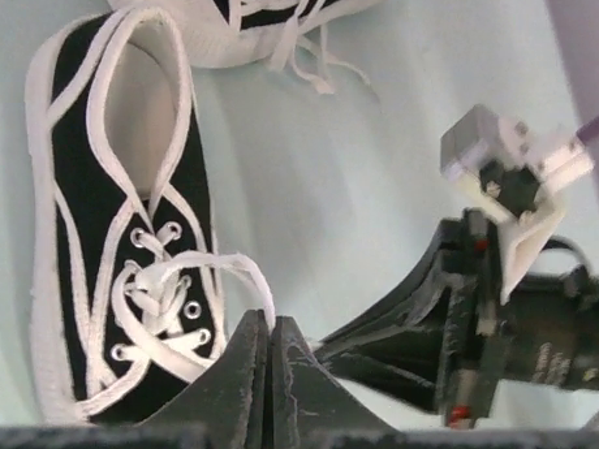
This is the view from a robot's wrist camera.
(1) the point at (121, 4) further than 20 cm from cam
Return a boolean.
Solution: True
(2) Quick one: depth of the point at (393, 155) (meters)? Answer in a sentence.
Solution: The z-distance from the camera to the point at (393, 155) is 0.464 m.
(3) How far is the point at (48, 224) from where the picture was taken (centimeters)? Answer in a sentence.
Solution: In this image, the depth of the point at (48, 224) is roughly 25.0 cm.
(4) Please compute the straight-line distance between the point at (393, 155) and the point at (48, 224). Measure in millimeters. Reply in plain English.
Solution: Straight-line distance, the point at (393, 155) to the point at (48, 224): 292 mm.
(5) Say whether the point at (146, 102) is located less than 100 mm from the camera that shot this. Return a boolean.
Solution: False
